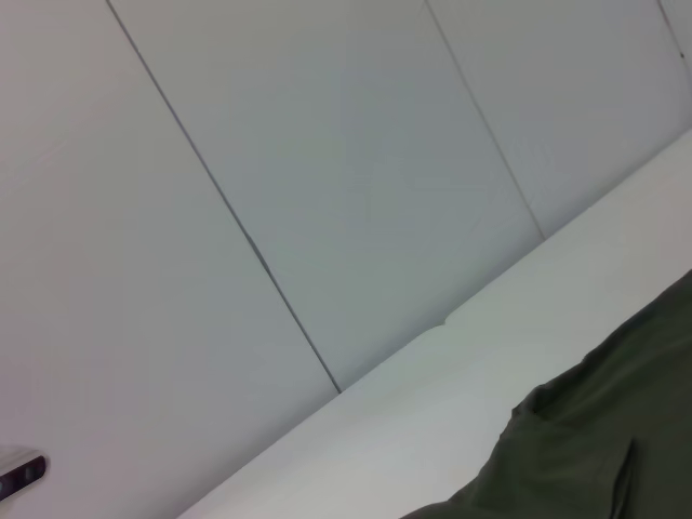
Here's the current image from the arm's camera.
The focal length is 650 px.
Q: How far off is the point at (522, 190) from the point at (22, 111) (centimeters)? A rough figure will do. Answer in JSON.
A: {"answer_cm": 66}
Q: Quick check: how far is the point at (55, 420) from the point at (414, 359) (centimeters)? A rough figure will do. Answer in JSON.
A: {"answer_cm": 40}
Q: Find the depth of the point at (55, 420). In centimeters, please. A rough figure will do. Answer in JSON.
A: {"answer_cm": 71}
